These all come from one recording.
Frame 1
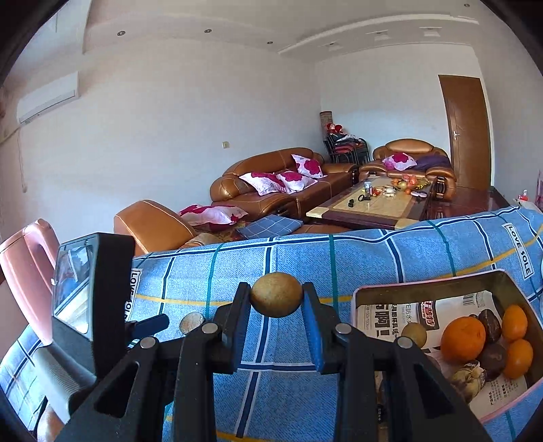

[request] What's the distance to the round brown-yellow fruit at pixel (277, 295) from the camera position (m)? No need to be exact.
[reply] 0.1 m
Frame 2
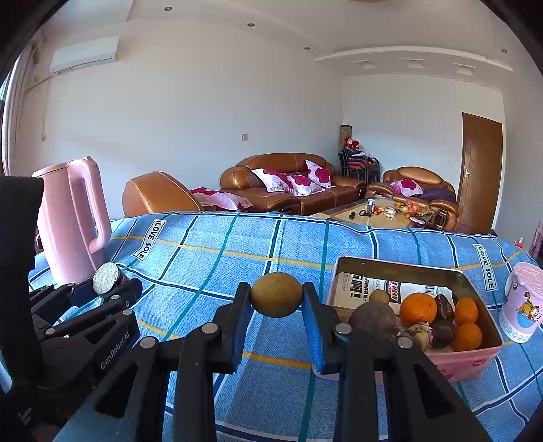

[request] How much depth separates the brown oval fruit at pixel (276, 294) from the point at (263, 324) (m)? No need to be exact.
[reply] 0.1 m
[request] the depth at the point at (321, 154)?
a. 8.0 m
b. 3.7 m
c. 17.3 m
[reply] b
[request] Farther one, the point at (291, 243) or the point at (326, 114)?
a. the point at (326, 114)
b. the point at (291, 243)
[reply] a
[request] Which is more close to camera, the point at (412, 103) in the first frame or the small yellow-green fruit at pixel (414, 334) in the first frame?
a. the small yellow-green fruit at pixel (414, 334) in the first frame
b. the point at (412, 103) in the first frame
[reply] a
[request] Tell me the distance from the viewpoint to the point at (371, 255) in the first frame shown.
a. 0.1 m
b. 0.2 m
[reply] b
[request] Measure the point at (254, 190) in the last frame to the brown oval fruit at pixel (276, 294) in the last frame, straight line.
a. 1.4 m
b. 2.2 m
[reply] b
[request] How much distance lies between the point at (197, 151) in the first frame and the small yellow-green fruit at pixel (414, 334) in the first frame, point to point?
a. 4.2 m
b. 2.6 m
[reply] b
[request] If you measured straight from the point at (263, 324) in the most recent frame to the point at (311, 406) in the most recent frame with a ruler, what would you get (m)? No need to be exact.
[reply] 0.1 m
